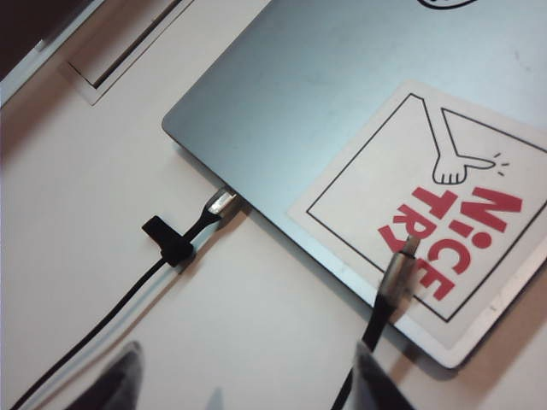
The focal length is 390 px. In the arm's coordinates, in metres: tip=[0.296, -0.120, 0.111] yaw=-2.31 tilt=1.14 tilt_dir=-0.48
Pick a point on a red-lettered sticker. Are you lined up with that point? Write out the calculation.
Red-lettered sticker: at (427, 214)
Where the gripper would land if lowered straight down: (343, 396)
Error right in the picture ≈ 0.043 m
Error up in the picture ≈ 0.064 m
Picture right, in the arm's axes = (cos(yaw), sin(yaw)) = (cos(-2.31), sin(-2.31)) = (-0.674, -0.739)
Picture up, in the arm's axes = (-sin(yaw), cos(yaw)) = (0.739, -0.674)
Move = error right * picture right + error up * picture up = 0.043 * (-0.674, -0.739) + 0.064 * (0.739, -0.674) = (0.018, -0.075) m
Target = tip + move = (0.296, -0.120) + (0.018, -0.075) = (0.314, -0.195) m
Length of the move = sqrt(0.018^2 + (-0.075)^2) = 0.077 m
Lined up (within 0.02 m)? 0.077 >= 0.02, so no
